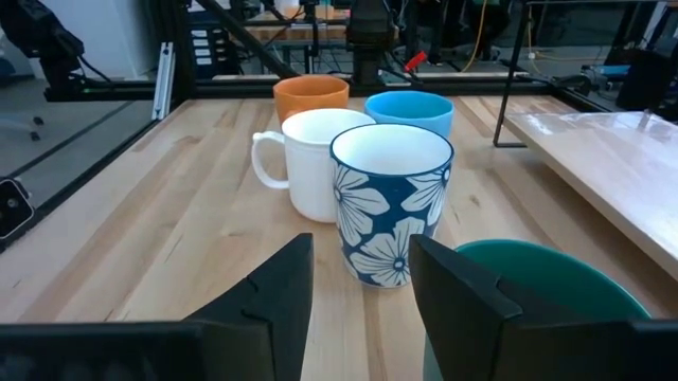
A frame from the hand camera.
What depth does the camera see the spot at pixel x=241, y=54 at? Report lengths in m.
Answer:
1.720 metres
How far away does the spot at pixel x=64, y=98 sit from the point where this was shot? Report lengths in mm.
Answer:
631 millimetres
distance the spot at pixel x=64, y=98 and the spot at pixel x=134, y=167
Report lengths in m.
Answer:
0.339 metres
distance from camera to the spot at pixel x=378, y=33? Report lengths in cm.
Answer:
60.3 centimetres
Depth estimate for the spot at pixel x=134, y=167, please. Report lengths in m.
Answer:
0.441 metres
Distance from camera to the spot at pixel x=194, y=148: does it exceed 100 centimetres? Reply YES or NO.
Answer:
NO
